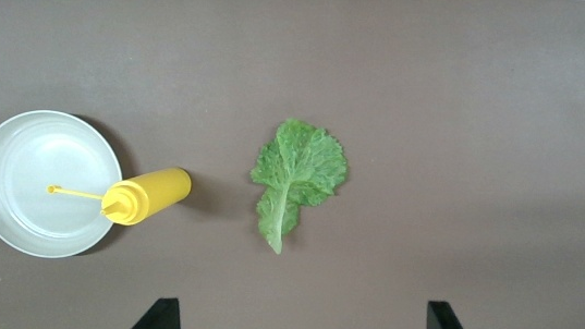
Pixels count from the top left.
1. If the lettuce leaf at [302, 166] got shoved toward the yellow bottle at [132, 199], would it move to the right from the camera's view?
(A) no
(B) yes
(A) no
2. If a robot that mixes up left and right were told to grab the one on the left in this view, which of the yellow bottle at [132, 199] or the lettuce leaf at [302, 166] would it grab?
(A) the lettuce leaf
(B) the yellow bottle
(A) the lettuce leaf
